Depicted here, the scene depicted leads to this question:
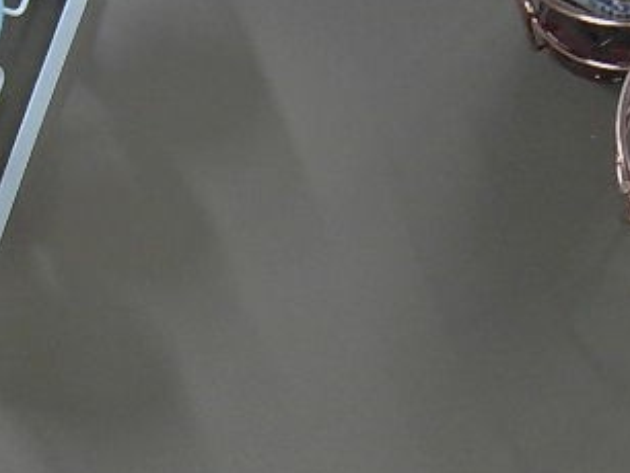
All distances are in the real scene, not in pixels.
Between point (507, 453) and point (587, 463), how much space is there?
0.04 metres

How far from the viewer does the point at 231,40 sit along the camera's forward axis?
0.49m

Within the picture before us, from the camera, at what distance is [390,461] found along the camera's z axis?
0.44 m

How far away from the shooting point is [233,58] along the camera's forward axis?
0.49 meters

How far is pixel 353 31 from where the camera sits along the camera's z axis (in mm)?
467

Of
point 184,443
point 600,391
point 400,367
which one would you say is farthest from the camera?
point 184,443

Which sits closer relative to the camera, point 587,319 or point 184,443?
point 587,319

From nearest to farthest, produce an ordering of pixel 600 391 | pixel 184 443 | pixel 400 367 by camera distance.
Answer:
pixel 600 391
pixel 400 367
pixel 184 443

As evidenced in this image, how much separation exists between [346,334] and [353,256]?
37 mm

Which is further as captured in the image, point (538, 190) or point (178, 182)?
point (178, 182)

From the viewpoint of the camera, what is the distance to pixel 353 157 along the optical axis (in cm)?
46.0

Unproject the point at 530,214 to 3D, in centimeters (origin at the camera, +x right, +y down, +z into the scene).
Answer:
(9.8, -1.0, 43.1)

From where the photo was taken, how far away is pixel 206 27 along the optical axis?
1.614 ft

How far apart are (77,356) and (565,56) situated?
28.2 cm

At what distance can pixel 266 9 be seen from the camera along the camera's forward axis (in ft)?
1.58

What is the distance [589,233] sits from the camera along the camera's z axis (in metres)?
0.42

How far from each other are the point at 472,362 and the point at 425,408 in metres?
0.03

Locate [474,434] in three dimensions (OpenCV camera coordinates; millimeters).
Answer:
(72, 90, 429)

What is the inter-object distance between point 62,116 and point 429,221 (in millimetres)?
205

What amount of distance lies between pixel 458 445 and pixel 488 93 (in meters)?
0.16

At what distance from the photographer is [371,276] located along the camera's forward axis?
45.1 centimetres

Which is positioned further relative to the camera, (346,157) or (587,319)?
(346,157)

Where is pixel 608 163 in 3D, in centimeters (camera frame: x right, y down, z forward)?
(13.1, -3.3, 42.2)
